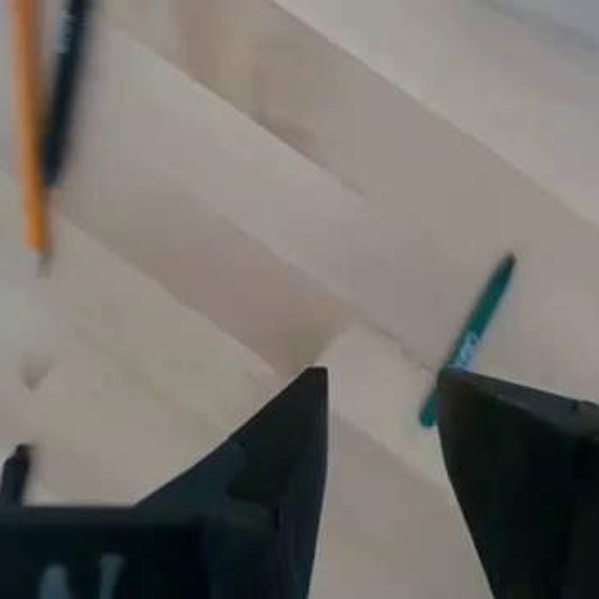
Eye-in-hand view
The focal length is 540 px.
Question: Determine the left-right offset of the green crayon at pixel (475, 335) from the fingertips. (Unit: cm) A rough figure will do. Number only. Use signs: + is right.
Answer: 5

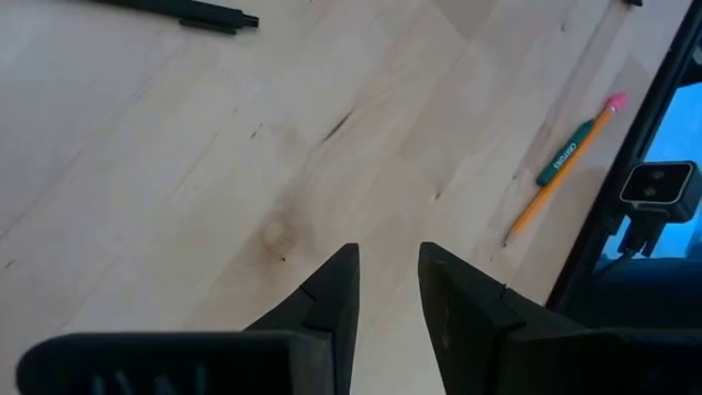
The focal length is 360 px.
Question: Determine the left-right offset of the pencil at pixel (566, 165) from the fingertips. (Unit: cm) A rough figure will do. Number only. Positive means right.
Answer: 17

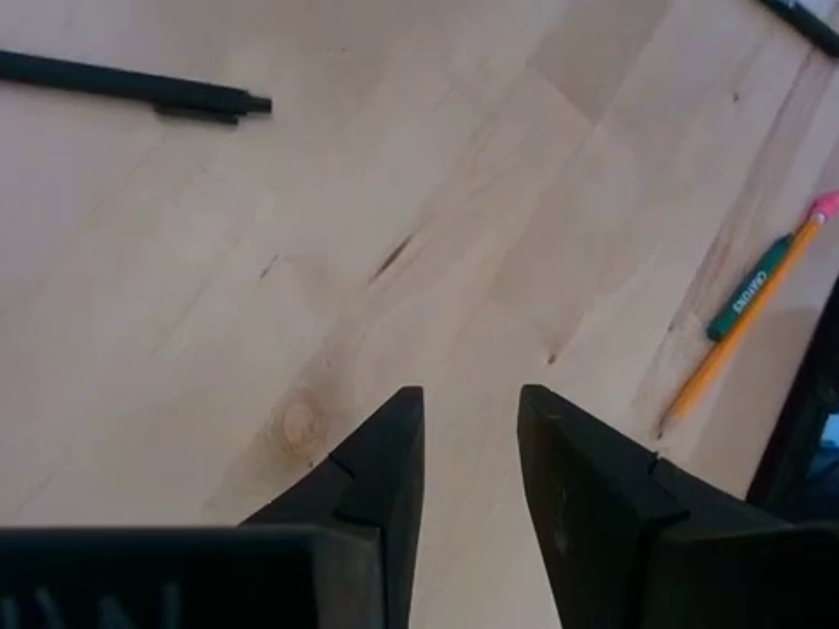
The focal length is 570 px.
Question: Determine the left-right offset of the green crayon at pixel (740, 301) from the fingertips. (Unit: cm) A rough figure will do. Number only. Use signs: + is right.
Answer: 16

